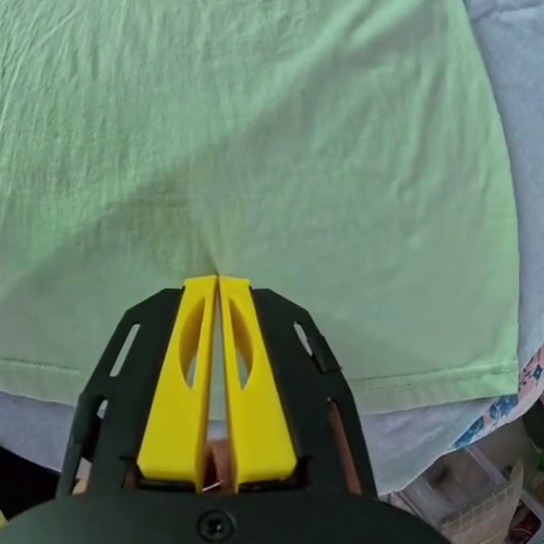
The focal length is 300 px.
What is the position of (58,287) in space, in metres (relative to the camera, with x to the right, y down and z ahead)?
(-0.143, 0.008, 0.170)

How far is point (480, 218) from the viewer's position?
211mm

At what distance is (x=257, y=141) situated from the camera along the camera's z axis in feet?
0.613

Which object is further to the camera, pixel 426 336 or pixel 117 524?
pixel 426 336

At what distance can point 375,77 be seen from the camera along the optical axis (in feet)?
0.648

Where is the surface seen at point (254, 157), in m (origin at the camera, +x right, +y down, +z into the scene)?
(-0.010, -0.073, 0.187)

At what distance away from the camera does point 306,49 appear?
19.0 cm

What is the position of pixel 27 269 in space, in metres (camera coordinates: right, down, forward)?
(-0.169, -0.005, 0.166)

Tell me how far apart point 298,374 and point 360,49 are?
0.237m

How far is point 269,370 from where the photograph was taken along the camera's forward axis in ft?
0.260

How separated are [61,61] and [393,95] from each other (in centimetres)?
25.1

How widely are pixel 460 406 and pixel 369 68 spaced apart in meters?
0.266

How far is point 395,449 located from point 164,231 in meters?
0.233

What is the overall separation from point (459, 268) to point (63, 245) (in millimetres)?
282

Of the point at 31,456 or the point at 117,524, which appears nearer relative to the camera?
the point at 117,524

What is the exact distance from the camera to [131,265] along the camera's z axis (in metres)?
0.178

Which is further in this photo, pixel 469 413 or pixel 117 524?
pixel 469 413

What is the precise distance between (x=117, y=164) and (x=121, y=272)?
0.072 meters

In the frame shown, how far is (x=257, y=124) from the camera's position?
0.187 meters

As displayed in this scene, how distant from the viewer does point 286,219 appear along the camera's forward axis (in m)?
0.191

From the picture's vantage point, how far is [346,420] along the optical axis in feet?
0.228
